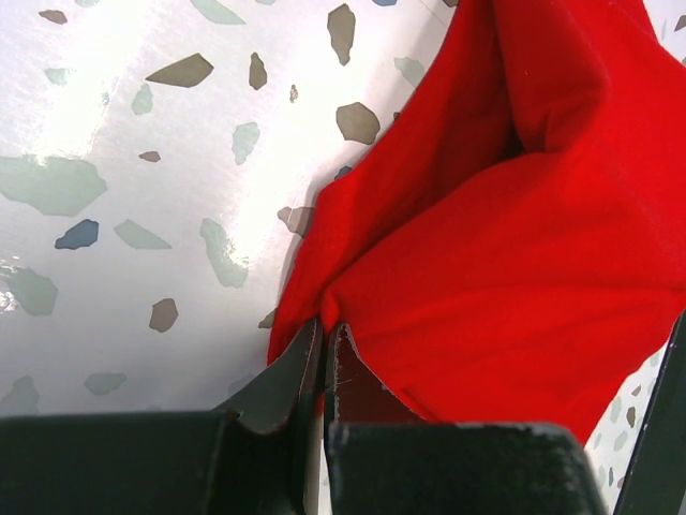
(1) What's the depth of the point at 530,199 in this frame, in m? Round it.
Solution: about 0.15 meters
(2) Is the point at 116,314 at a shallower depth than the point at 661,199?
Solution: yes
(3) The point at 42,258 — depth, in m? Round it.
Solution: about 0.11 meters
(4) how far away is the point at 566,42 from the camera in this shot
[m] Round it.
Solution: about 0.15 meters
